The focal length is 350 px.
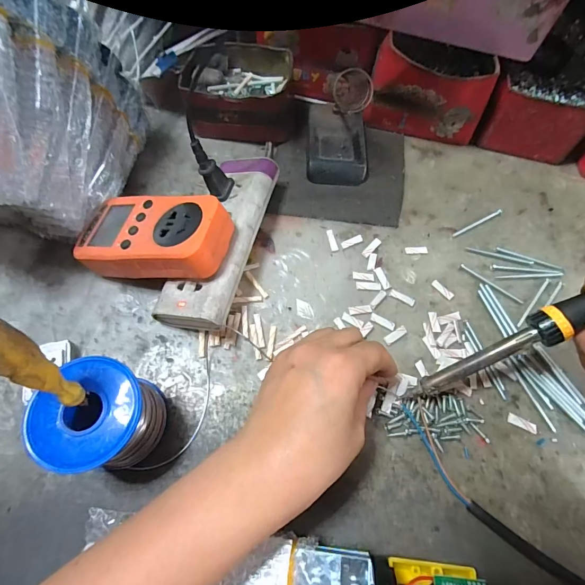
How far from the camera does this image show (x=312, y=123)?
39.4 centimetres

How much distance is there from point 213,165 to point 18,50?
0.146 meters

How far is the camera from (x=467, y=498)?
0.247m

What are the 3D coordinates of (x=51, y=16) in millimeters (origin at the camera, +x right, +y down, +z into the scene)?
(-170, -195, 250)

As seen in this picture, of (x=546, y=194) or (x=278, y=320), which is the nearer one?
(x=278, y=320)

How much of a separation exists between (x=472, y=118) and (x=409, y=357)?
0.271m

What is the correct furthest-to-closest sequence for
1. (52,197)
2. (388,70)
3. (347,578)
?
(388,70) > (52,197) > (347,578)

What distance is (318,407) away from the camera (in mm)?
192

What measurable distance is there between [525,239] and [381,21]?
255 mm

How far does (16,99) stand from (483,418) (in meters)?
0.408

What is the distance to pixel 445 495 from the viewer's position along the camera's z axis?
251 mm

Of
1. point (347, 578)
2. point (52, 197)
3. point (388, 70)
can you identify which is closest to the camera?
point (347, 578)

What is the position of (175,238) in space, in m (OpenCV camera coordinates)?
(-0.087, -0.040, 0.263)

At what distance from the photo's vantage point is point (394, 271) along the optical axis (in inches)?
13.10

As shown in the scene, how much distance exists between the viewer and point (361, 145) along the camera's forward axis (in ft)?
1.258

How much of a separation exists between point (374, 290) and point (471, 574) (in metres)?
0.205

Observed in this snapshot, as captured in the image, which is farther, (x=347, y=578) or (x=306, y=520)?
(x=306, y=520)

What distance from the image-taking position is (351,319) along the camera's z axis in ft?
1.008

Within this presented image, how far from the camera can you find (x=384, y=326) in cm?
30.6

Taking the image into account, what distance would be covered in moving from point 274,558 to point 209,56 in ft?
1.505

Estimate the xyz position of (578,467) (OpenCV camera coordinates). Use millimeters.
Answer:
(211, 129, 262)

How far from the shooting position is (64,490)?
244 millimetres
